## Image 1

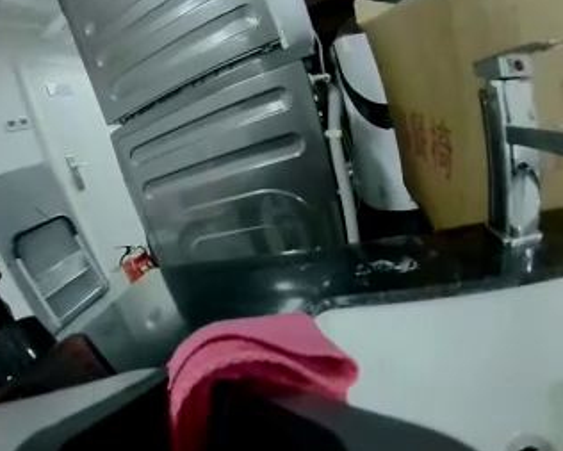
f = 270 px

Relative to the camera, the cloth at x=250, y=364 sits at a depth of 8.8cm.
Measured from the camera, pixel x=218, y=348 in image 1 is 9.1cm away.
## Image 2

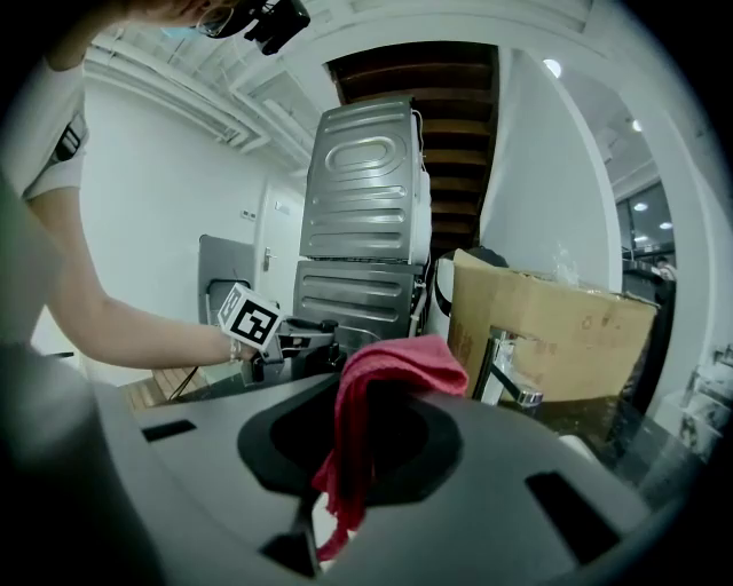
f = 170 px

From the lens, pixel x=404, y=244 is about 58.5cm away.
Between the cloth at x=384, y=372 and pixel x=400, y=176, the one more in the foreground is the cloth at x=384, y=372.
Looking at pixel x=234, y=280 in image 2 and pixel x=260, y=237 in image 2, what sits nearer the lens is pixel x=234, y=280 in image 2.
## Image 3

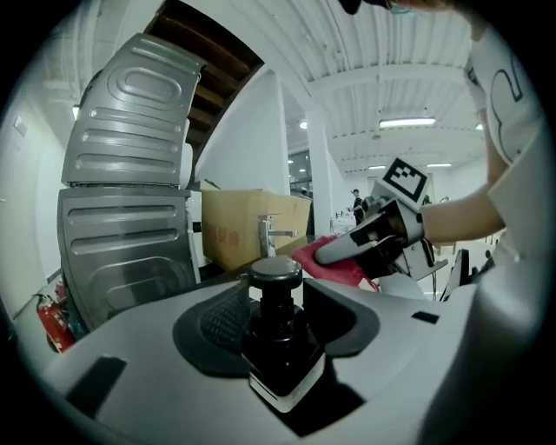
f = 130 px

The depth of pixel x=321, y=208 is 176.6cm.
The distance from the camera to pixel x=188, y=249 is 49.8cm.
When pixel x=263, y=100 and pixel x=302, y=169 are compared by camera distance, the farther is pixel x=302, y=169.
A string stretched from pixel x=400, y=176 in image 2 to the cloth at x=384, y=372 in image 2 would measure 70.1cm.
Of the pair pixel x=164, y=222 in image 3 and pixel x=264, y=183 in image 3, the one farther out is pixel x=264, y=183 in image 3.
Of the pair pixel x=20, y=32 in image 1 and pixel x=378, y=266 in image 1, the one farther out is pixel x=20, y=32 in image 1.
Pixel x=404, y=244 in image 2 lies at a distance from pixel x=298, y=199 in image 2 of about 270.2cm.
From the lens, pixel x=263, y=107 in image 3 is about 119.1cm away.
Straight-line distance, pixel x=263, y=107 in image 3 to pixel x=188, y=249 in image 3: 155.0cm.
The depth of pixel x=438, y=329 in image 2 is 114.4cm.
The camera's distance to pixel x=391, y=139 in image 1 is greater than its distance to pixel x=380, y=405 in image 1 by 92.7cm.
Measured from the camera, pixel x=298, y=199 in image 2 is 261.4cm away.
